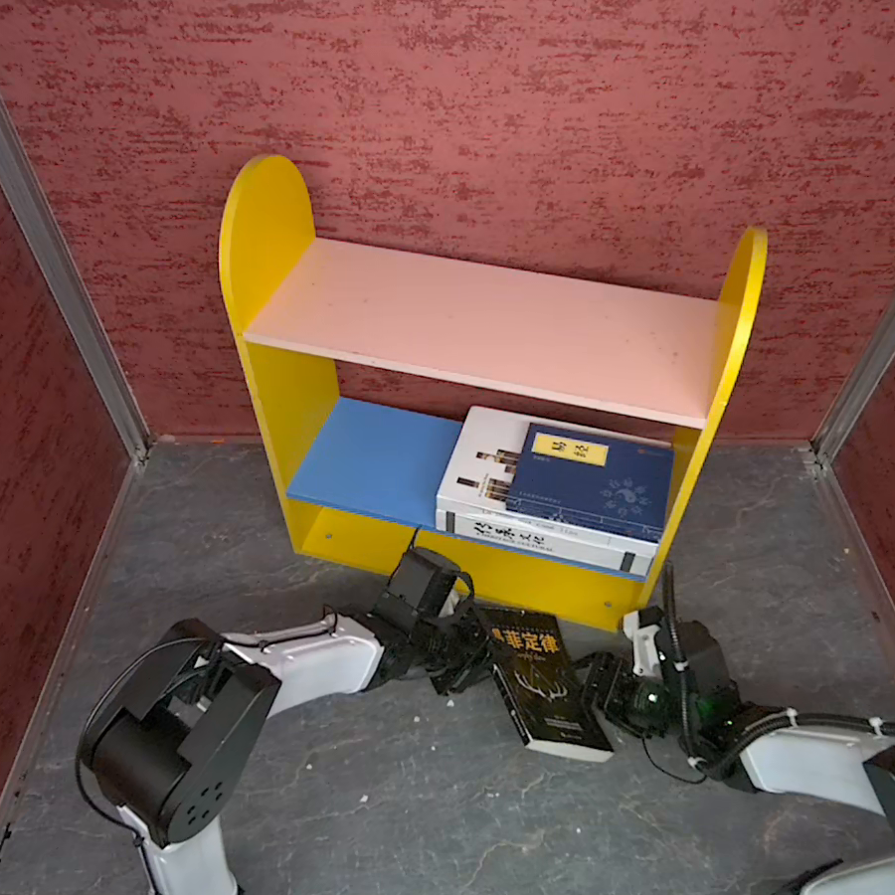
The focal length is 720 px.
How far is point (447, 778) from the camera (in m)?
0.88
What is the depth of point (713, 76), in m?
0.83
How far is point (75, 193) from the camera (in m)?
0.95
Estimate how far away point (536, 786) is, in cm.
87.0
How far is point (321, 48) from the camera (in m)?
0.81
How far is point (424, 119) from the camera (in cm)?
86.4
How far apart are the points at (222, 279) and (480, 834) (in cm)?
67.6
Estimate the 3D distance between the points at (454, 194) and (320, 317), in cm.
28.1
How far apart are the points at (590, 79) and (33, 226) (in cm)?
73.6
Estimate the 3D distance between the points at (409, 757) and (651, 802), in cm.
29.7
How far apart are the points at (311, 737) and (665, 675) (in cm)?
44.6
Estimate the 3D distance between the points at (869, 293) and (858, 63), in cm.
34.4
